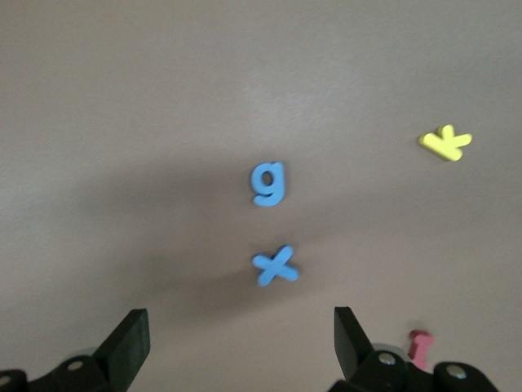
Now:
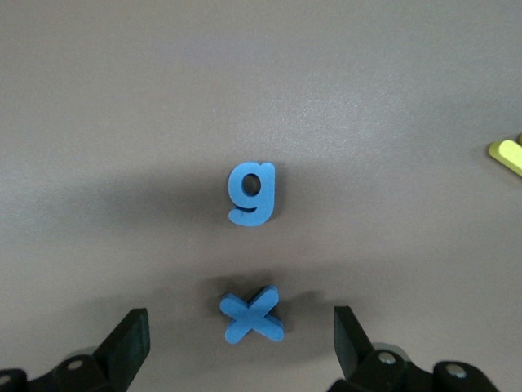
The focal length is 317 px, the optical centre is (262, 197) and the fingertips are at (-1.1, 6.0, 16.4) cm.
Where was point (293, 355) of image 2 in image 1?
[305, 289]
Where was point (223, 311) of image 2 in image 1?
[255, 265]
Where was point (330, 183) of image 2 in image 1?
[320, 171]
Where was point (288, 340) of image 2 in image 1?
[301, 279]
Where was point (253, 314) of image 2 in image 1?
[276, 264]
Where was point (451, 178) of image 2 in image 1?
[396, 160]
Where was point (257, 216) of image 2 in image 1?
[273, 199]
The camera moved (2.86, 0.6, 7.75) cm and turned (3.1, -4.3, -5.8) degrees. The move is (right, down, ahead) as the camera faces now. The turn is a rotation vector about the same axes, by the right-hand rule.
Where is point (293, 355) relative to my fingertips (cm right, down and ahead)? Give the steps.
In image 1: (305, 289)
Lens distortion: small
With the camera's turn undone = (305, 289) rotated by (-3.1, 4.3, 5.8) degrees = (320, 314)
Disparity in y = 314 - 355 = -41 px
Pixels from centre = 314 - 197 = 117 px
Depth = (focal length · move down - pixels from centre · move ahead) / disparity = (317 · 0.6 - 117 · 7.75) / (-41) = (190.2 - 906.75) / (-41) = -716.55 / (-41) = 17.5 cm
Right of the camera = (x - centre x) · depth / focal length = (293 - 262) · 17.5 / 317 = 1.7 cm
Down from the camera = (y - centre y) · depth / focal length = (355 - 197) · 17.5 / 317 = 8.7 cm
Offset = (right, down, depth) - fingertips = (1.7, 8.7, 17.5) - (-1.1, 6.0, 16.4) = (2.8, 2.7, 1.1) cm
If I closed now, would that point be between the fingertips? no
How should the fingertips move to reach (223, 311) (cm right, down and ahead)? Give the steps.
In image 1: (255, 265)
Lens distortion: small
With the camera's turn undone = (255, 265) rotated by (-3.1, 4.3, 5.8) degrees = (271, 283)
Disparity in x = 271 - 223 = 48 px
Pixels from centre = 271 - 262 = 9 px
Depth = (focal length · move right - pixels from centre · move ahead) / disparity = (317 · 2.86 - 9 · 7.75) / 48 = (906.62 - 69.75) / 48 = 836.87 / 48 = 17.4 cm
Right of the camera = (x - centre x) · depth / focal length = (223 - 262) · 17.4 / 317 = -2.1 cm
Down from the camera = (y - centre y) · depth / focal length = (311 - 197) · 17.4 / 317 = 6.3 cm
Offset = (right, down, depth) - fingertips = (-2.1, 6.3, 17.4) - (-1.1, 6.0, 16.4) = (-1.0, 0.3, 1.0) cm
If I closed now, would that point be between the fingertips? maybe
